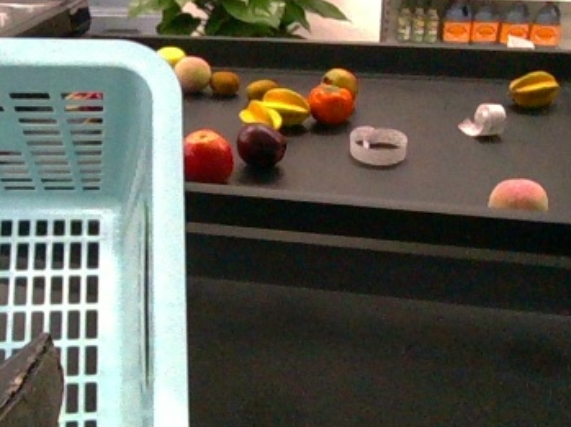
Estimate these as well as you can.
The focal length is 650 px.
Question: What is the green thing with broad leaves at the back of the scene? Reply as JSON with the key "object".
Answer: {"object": "plant"}

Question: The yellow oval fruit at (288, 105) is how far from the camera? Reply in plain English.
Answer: I'd say 50.5 in.

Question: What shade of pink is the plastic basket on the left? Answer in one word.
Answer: Turquoise

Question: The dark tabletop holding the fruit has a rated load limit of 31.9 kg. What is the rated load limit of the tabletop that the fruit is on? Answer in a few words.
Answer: 31.9 kg

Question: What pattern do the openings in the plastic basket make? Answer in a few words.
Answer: A grid of slots

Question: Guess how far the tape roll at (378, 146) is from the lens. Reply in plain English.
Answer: That's 47.3 in.

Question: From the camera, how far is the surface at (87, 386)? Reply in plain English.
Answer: Looks like 18.0 in.

